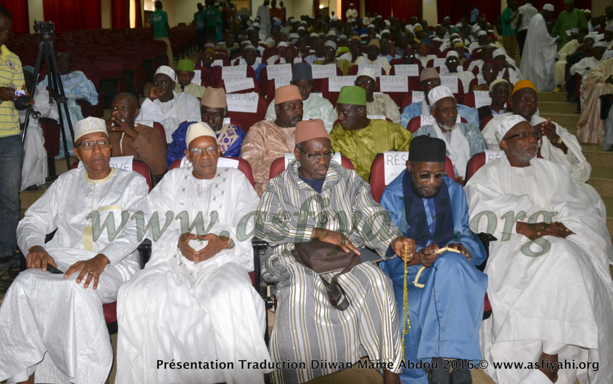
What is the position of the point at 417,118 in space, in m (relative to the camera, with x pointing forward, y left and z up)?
(4.63, -0.99, 0.65)

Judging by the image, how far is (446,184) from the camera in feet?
9.93

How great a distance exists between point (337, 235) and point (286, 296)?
41cm

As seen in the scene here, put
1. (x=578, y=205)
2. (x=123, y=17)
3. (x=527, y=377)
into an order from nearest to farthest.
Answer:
1. (x=527, y=377)
2. (x=578, y=205)
3. (x=123, y=17)

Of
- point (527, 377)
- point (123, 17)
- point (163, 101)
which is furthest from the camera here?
point (123, 17)

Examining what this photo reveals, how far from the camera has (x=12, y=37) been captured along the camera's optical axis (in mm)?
14898

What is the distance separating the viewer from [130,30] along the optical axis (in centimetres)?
1847

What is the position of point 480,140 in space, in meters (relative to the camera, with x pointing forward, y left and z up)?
(4.36, -1.46, 0.43)

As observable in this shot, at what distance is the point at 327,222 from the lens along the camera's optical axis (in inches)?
115

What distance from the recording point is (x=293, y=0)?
27.2 m

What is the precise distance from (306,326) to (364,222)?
2.19 feet

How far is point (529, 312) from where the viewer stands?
2.74 meters

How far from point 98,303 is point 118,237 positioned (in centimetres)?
41

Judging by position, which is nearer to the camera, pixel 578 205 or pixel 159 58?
pixel 578 205

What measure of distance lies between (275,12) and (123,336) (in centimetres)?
1931

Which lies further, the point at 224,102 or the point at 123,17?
the point at 123,17

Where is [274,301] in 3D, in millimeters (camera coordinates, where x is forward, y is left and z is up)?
(2801, 172, -593)

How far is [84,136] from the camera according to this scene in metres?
2.96

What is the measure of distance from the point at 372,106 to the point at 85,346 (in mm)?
4367

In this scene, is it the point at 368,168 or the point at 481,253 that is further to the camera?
the point at 368,168

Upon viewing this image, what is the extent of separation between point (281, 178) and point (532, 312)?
1537mm

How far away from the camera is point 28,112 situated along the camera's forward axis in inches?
166

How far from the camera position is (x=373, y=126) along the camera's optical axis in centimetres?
423
